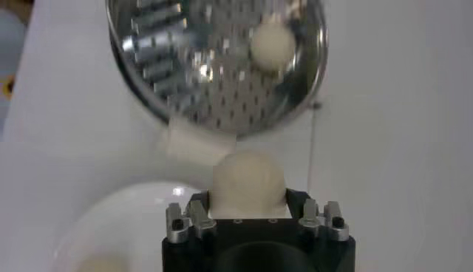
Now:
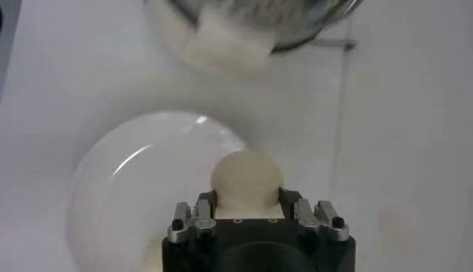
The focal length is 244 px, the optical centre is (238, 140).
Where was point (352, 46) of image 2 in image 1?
[318, 106]
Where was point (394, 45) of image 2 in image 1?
[358, 100]
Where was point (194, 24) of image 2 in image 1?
[167, 124]
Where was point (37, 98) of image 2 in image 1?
[23, 176]
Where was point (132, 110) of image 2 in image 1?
[114, 180]
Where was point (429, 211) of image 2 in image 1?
[396, 252]
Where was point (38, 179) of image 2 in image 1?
[21, 253]
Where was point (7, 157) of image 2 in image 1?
out of view
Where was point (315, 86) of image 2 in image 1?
[286, 144]
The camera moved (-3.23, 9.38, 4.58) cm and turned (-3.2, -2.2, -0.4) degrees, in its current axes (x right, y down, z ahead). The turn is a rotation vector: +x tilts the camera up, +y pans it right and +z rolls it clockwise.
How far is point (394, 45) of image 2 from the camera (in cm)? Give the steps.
In image 1: (358, 100)
Lens distortion: small
With the camera's turn undone = (358, 100) rotated by (3.2, 2.2, 0.4) degrees = (372, 86)
Shift in y = 86 − 45 = 41 px
Pixels from centre = 86 − 140 = -54 px
Depth = (focal length × move down − pixels from centre × move ahead) / shift = (244 × 9.38 − (-54) × 4.58) / 41 = (2288.72 − (-247.32)) / 41 = 2536.04 / 41 = 61.9 cm
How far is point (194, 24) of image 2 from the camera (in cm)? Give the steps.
In image 1: (167, 124)
Lens distortion: small
With the camera's turn undone = (167, 124) rotated by (3.2, 2.2, 0.4) degrees = (177, 110)
Shift in y = 110 − 24 = 86 px
Pixels from centre = 110 − 140 = -30 px
Depth = (focal length × move down − pixels from centre × move ahead) / shift = (244 × 9.38 − (-30) × 4.58) / 86 = (2288.72 − (-137.4)) / 86 = 2426.12 / 86 = 28.2 cm
